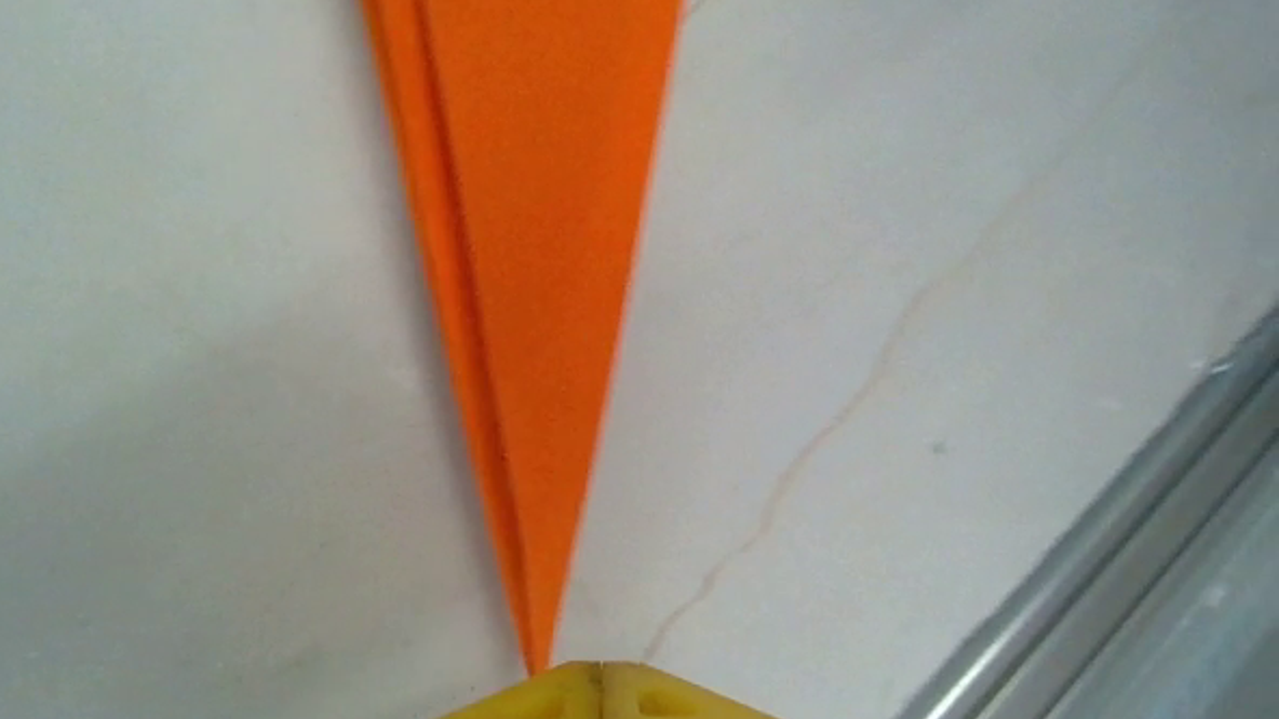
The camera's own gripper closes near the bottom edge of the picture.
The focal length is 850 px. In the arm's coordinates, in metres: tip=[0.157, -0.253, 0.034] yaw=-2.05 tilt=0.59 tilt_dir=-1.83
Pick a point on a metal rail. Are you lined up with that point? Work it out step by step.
Metal rail: pixel (1107, 590)
Where the gripper would land: (522, 627)
Offset right in the image ≈ 0.169 m
Offset up in the image ≈ -0.056 m (as if seen from straight overhead; perspective puts the point's pixel above the landing spot)
Image right, in the arm's axes = (cos(yaw), sin(yaw)) = (cos(-2.05), sin(-2.05)) = (-0.461, -0.887)
Image up, in the arm's axes = (-sin(yaw), cos(yaw)) = (0.887, -0.461)
Move = offset right * image right + offset up * image up = 0.169 * (-0.461, -0.887) + (-0.056) * (0.887, -0.461) = (-0.128, -0.124) m
Goal = tip + move = (0.157, -0.253) + (-0.128, -0.124) = (0.029, -0.377) m
Distance to move = sqrt((-0.128)^2 + (-0.124)^2) = 0.178 m
Lined up (within 0.02 m)? 0.178 >= 0.02, so no
